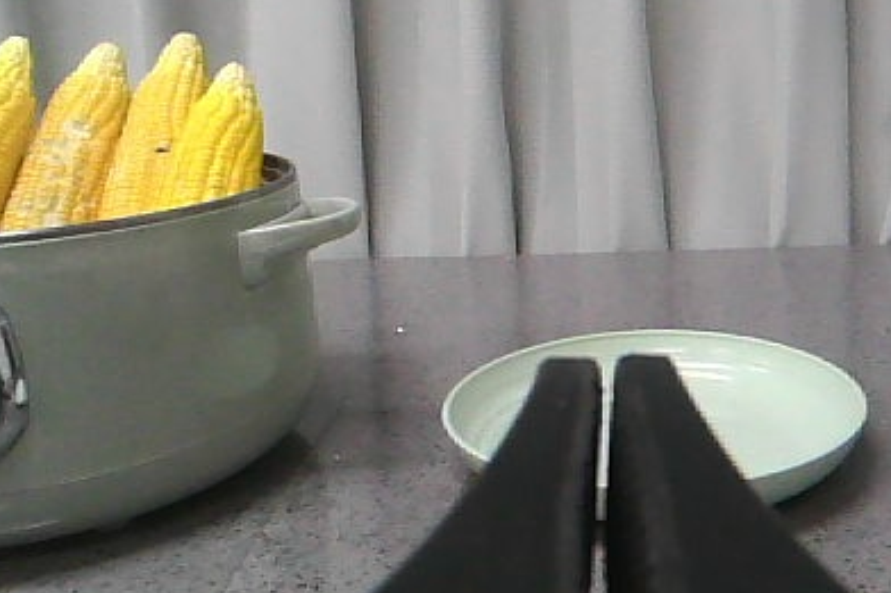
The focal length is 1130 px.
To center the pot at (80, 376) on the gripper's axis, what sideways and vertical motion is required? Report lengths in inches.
left: 7.8 / down: 6.4
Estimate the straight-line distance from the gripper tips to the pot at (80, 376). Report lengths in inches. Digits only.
14.9
